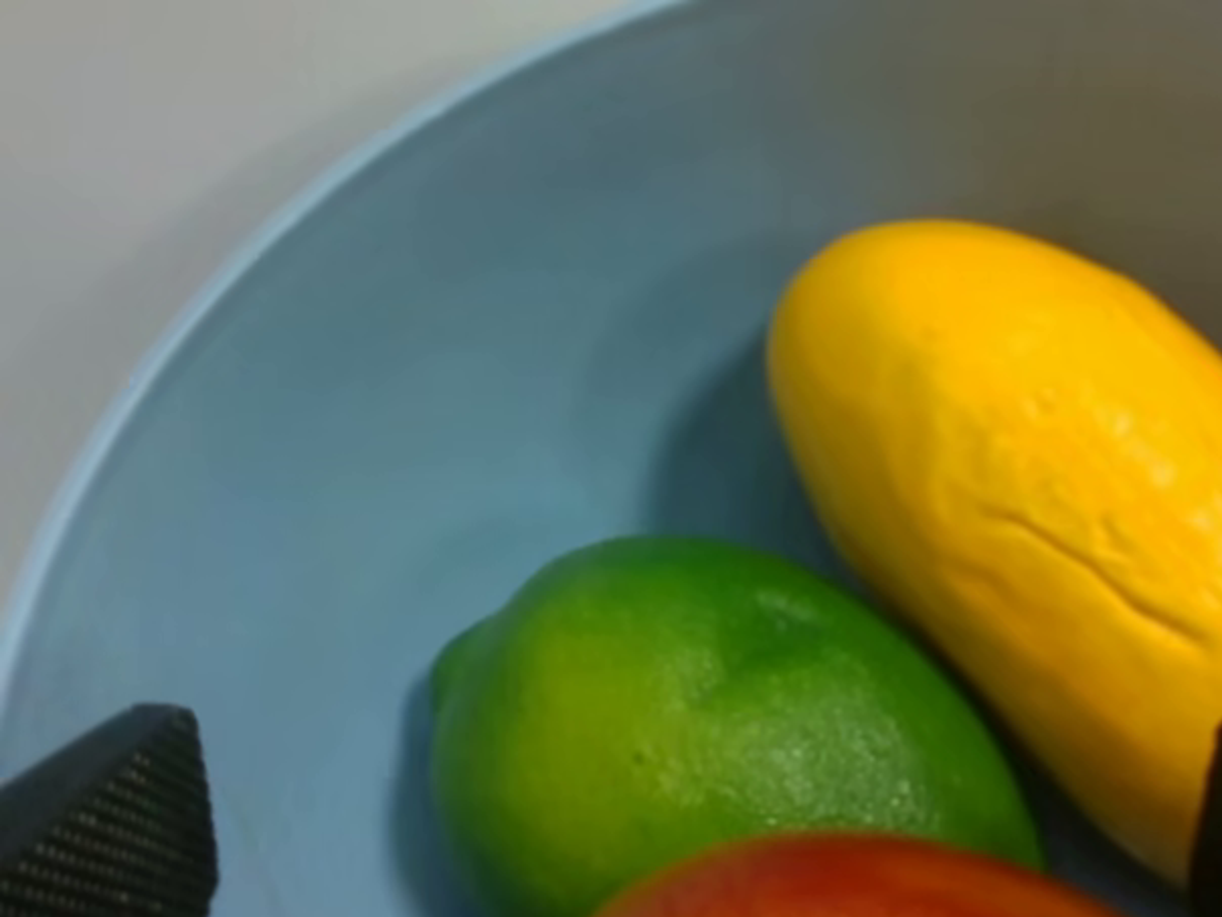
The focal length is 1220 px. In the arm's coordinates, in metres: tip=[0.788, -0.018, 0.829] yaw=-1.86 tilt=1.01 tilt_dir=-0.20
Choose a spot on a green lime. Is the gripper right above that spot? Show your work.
Green lime: at (711, 707)
Where the gripper would land: (715, 859)
Gap right in the image ≈ 0.000 m
Gap up in the image ≈ 0.018 m
Image right, in the arm's axes = (cos(yaw), sin(yaw)) = (cos(-1.86), sin(-1.86)) = (-0.285, -0.958)
Image up, in the arm's axes = (-sin(yaw), cos(yaw)) = (0.958, -0.285)
Move = gap right × image right + gap up × image up = 0.000 × (-0.285, -0.958) + 0.018 × (0.958, -0.285) = (0.017, -0.005) m
Target = tip + move = (0.788, -0.018) + (0.017, -0.005) = (0.805, -0.023) m
Length of the move = √(0.017² + (-0.005)²) = 0.018 m
Lined up (within 0.02 m)? 0.018 < 0.02, so yes
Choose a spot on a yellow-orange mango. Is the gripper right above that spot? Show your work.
Yellow-orange mango: at (1030, 507)
Where the gripper would land: (715, 859)
Gap right in the image ≈ 0.041 m
Gap up in the image ≈ 0.040 m
Image right, in the arm's axes = (cos(yaw), sin(yaw)) = (cos(-1.86), sin(-1.86)) = (-0.285, -0.958)
Image up, in the arm's axes = (-sin(yaw), cos(yaw)) = (0.958, -0.285)
Move = gap right × image right + gap up × image up = 0.041 × (-0.285, -0.958) + 0.040 × (0.958, -0.285) = (0.027, -0.051) m
Target = tip + move = (0.788, -0.018) + (0.027, -0.051) = (0.815, -0.069) m
Length of the move = √(0.027² + (-0.051)²) = 0.058 m
Lined up (within 0.02 m)? 0.058 ≥ 0.02, so no
